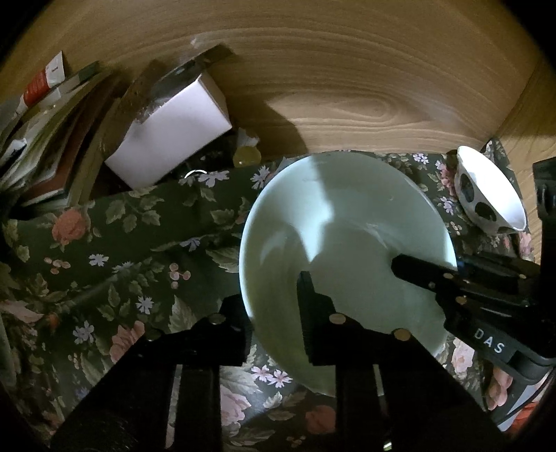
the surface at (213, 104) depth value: 0.088 m
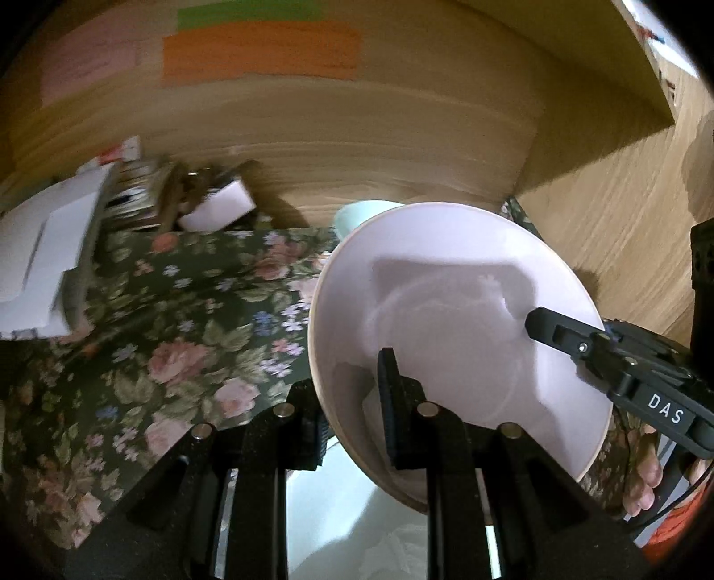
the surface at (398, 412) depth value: 0.078 m
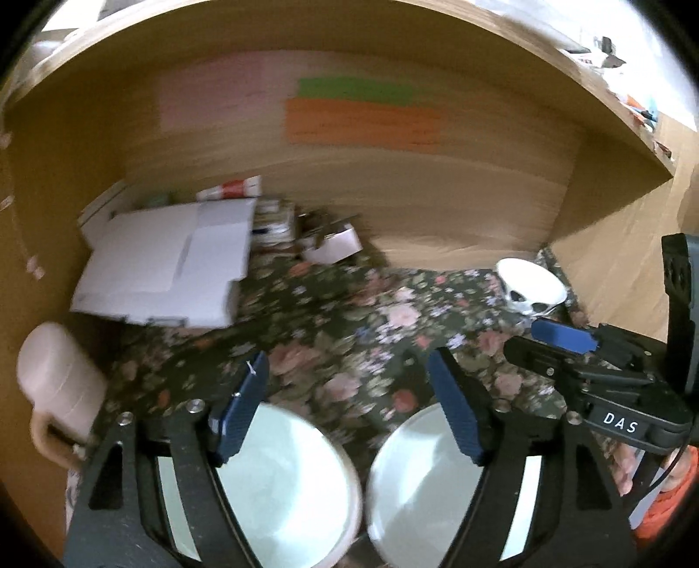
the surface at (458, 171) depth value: 0.357 m
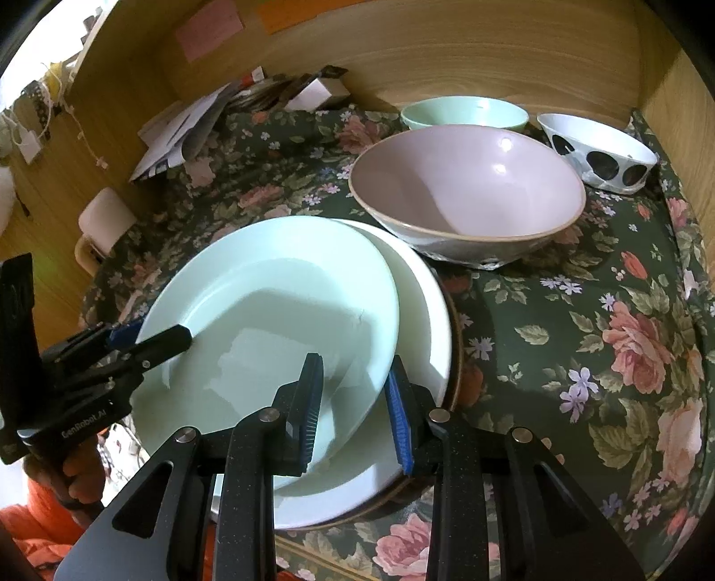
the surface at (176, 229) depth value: 0.373 m
